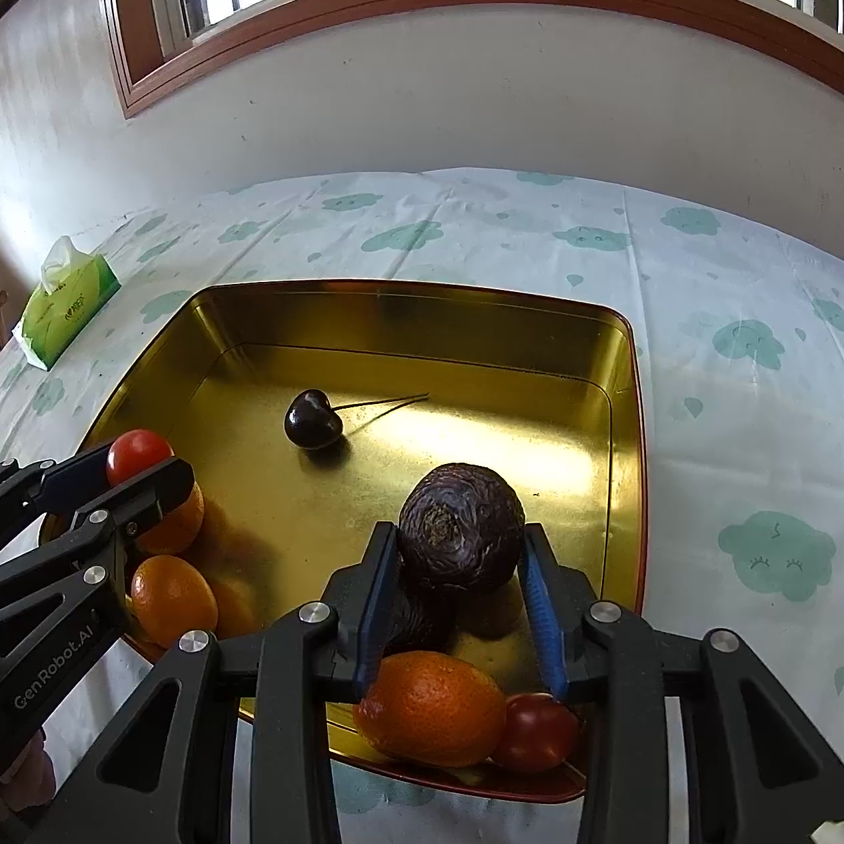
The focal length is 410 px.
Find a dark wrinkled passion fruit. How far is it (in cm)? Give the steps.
Location: (461, 520)
Opposite edges: (461, 463), (461, 591)
Size in the image = 591 - 463 = 128 px
True size ~ 3.6 cm
Distance = focal length * true size / size in the image = 410 * 3.6 / 128 = 11.5 cm
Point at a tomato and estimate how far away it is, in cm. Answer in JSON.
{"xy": [543, 728], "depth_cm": 9.2}
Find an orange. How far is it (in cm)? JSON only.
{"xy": [431, 710], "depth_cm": 8.1}
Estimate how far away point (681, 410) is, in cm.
18.9
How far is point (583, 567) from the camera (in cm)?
14.8
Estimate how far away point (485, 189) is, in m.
0.35
